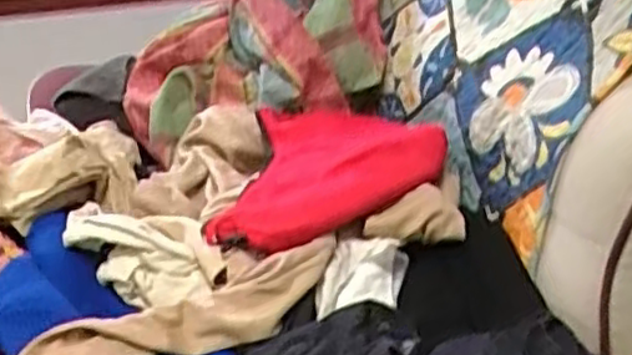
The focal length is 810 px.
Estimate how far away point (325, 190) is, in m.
0.981
